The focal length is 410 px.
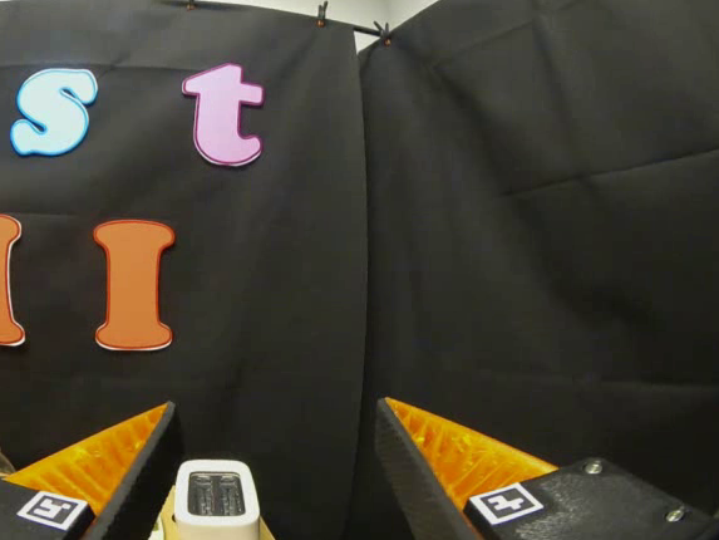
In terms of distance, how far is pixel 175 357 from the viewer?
704 mm

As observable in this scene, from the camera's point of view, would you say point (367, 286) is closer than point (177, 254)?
No

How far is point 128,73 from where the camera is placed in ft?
2.117

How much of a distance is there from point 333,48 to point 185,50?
1.162 feet

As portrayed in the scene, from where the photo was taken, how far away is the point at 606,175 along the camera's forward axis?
0.545 metres

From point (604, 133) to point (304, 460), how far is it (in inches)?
34.54

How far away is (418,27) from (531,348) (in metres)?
0.840

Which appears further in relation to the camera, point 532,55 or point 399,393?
point 399,393

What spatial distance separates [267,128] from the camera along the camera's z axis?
2.571ft

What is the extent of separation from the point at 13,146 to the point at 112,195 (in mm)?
243

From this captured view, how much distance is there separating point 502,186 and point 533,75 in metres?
0.244

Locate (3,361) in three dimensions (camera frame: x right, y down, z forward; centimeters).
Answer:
(-65.2, 20.8, 54.3)

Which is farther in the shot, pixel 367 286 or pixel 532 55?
pixel 367 286

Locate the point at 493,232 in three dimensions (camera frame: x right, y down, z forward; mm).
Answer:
(240, -72, 704)

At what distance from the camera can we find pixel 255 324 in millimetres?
763

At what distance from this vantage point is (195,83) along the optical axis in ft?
2.327

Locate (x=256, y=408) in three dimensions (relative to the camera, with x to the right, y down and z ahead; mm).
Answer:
(-192, 314, 762)

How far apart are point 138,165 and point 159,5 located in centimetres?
46.0

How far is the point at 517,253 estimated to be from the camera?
668mm

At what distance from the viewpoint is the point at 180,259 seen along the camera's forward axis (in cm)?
70.8

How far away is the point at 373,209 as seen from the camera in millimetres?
931
